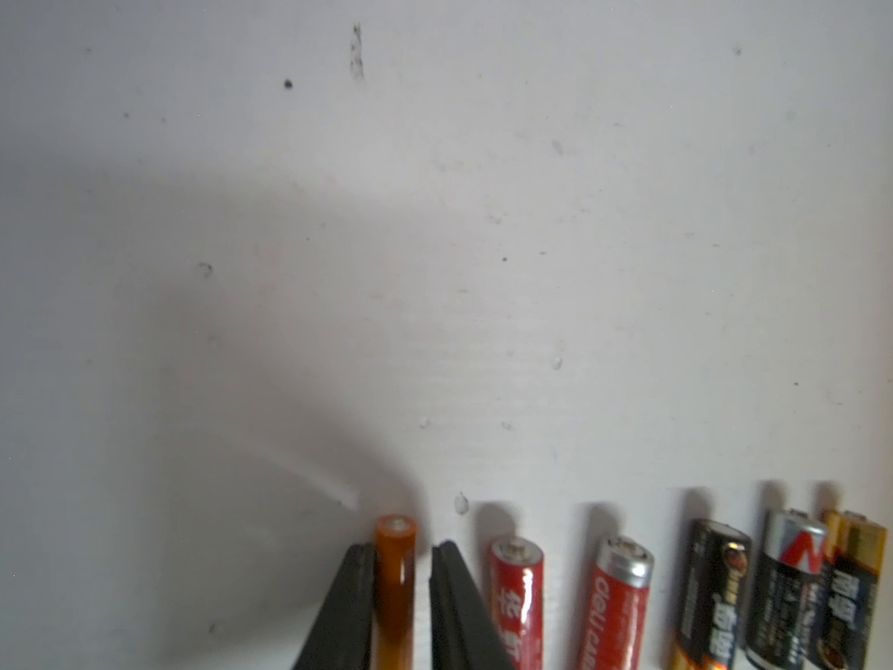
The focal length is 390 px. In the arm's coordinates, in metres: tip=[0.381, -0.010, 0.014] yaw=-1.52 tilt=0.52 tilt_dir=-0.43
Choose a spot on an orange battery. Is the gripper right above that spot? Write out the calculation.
Orange battery: at (394, 597)
Going straight down, the gripper lands at: (405, 558)
Offset right in the picture ~ -0.005 m
Offset up in the picture ~ -0.004 m
Picture right, in the arm's axes = (cos(yaw), sin(yaw)) = (cos(-1.52), sin(-1.52)) = (0.051, -0.999)
Picture up, in the arm's axes = (-sin(yaw), cos(yaw)) = (0.999, 0.051)
Move = offset right * picture right + offset up * picture up = -0.005 * (0.051, -0.999) + (-0.004) * (0.999, 0.051) = (-0.004, 0.005) m
New position = tip + move = (0.381, -0.010) + (-0.004, 0.005) = (0.377, -0.005) m
Length of the move = sqrt((-0.004)**2 + 0.005**2) = 0.006 m
Lined up (within 0.02 m)? 0.006 < 0.02, so yes
